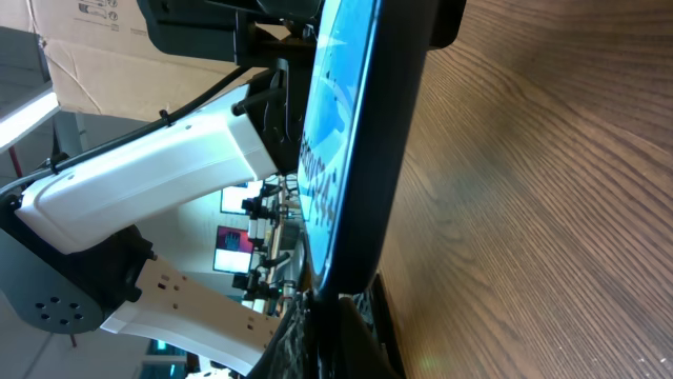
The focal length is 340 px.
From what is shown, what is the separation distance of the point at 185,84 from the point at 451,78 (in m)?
0.584

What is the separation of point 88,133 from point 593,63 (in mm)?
4471

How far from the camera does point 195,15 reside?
184 millimetres

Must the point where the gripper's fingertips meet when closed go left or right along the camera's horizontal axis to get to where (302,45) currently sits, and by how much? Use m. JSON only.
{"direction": "left", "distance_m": 0.020}

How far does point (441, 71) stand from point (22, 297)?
1.609 ft

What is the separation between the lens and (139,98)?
75.7 cm

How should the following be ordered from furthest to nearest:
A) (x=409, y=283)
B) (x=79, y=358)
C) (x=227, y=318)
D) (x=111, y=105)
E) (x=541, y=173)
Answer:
(x=79, y=358) → (x=111, y=105) → (x=409, y=283) → (x=227, y=318) → (x=541, y=173)

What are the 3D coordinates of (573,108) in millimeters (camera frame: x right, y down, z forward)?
(175, -58, 246)

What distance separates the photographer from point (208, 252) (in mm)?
3945

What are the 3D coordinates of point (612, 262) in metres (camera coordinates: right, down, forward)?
(0.171, 0.046, 0.207)

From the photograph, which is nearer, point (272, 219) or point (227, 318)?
point (227, 318)

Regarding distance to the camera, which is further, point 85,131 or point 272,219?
point 85,131

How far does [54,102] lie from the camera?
294.3cm

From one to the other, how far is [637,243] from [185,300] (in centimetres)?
36.2

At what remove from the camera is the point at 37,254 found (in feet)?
0.821

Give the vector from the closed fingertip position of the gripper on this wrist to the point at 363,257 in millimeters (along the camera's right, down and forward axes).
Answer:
(5, -25, -45)

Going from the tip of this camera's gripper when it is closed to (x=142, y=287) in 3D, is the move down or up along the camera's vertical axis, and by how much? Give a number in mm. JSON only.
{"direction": "down", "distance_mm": 57}

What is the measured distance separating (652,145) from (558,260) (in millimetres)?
94

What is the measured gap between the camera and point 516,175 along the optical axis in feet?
0.966

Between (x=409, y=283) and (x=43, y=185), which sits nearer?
(x=43, y=185)

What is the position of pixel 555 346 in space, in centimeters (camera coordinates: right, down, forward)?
(15.6, 11.1, 23.7)

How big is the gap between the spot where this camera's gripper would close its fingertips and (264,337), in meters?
0.326

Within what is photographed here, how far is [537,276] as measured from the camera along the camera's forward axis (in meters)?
0.260

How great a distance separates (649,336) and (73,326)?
406mm

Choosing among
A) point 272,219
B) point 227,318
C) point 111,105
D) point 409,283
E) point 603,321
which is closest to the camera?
point 603,321

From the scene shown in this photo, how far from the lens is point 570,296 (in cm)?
23.1

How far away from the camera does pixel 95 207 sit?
0.249 meters
